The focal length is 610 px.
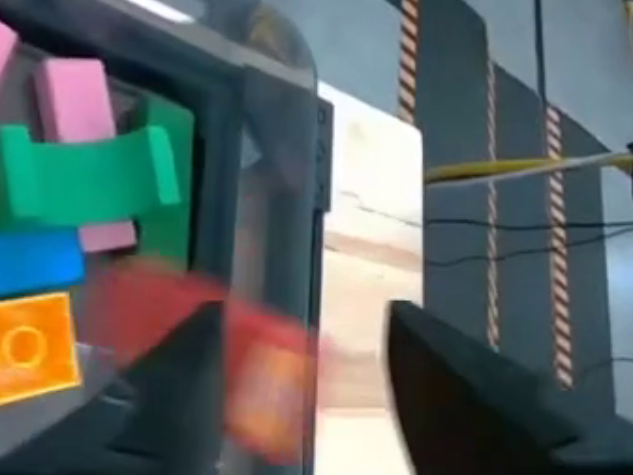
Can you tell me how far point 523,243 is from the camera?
2334 millimetres

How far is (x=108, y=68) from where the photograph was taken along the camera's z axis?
0.24m

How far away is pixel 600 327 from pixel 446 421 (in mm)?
2921

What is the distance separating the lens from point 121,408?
0.07 metres

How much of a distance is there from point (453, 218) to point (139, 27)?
1.86 metres

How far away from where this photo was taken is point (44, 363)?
0.20m

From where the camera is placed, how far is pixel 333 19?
5.560 ft

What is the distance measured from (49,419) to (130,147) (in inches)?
4.07

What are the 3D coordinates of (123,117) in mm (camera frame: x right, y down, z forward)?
(-81, -50, 247)

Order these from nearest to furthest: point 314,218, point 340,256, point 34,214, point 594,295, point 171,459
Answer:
point 171,459 < point 34,214 < point 314,218 < point 340,256 < point 594,295

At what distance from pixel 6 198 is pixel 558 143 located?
8.877ft

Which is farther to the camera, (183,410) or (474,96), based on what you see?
(474,96)

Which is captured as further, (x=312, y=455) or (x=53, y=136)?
(x=312, y=455)

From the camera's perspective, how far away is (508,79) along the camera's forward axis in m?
2.40

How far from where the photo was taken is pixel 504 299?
2192 mm

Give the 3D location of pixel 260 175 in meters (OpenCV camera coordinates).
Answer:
(-0.027, -0.029, 0.288)

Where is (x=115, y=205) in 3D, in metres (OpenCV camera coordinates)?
(-0.073, -0.012, 0.217)

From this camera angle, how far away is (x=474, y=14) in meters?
2.28

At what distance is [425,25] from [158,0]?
1.96m

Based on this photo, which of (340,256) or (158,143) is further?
(340,256)

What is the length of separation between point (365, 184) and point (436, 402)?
293 mm

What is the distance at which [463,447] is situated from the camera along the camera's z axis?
0.08 metres

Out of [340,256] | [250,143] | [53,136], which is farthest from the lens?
[340,256]
